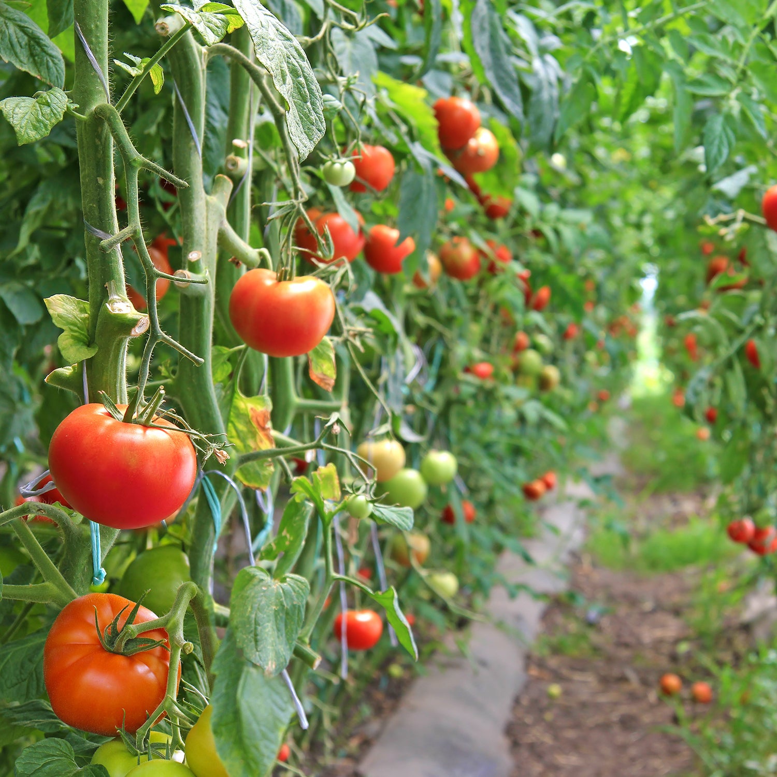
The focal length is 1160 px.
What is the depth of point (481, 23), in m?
1.039
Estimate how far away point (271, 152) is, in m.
0.966
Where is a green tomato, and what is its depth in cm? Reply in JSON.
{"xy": [156, 577], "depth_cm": 77.5}
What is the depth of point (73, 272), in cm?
104.5
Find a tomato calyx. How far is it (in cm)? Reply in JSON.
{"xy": [122, 634], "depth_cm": 66.2}
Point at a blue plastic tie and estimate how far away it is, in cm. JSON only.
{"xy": [96, 556], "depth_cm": 71.0}
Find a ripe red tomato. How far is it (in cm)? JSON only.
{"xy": [120, 468], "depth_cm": 61.5}
